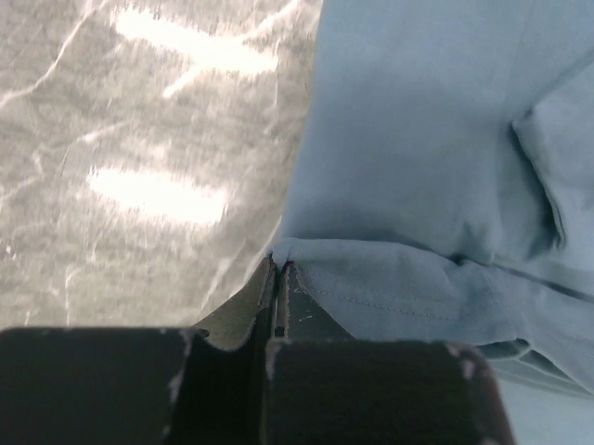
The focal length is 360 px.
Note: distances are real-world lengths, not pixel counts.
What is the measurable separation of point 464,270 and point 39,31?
0.732 feet

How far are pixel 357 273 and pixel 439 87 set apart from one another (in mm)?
93

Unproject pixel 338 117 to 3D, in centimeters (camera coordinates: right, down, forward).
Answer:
(1.9, -4.8, 16.3)

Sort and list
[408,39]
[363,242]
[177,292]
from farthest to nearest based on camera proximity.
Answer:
[177,292] > [363,242] > [408,39]

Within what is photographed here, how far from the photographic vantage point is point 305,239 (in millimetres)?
179

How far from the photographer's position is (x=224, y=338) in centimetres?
7.2

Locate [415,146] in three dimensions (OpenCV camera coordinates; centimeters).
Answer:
(5.5, -3.6, 16.7)

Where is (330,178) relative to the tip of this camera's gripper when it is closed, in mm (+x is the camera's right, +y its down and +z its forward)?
(22, -39, 21)

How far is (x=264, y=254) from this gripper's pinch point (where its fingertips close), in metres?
0.045

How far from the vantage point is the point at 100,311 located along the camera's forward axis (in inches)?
7.85

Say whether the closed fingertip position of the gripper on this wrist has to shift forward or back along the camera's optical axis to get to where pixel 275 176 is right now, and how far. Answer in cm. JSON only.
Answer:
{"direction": "forward", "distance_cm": 3.0}

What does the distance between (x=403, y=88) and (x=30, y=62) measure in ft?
0.538

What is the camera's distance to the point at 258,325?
8.2 cm

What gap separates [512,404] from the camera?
220 millimetres

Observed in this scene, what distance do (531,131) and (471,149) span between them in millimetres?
26

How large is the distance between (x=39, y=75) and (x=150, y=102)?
49 millimetres

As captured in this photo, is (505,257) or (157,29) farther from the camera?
(505,257)

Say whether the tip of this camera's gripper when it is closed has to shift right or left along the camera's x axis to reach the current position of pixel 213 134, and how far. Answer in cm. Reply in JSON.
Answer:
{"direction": "left", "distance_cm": 3.3}

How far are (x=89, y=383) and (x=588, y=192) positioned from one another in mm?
216

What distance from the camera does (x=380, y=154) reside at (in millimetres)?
168

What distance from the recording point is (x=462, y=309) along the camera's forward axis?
17.7 cm

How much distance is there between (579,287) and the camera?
0.640 feet

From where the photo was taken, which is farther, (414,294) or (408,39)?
(414,294)

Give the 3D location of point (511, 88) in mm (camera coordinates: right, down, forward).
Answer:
(96, -61, 160)

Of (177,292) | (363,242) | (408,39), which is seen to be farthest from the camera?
(177,292)

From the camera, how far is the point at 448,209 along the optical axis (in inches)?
6.93

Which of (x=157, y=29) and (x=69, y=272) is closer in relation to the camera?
(x=157, y=29)
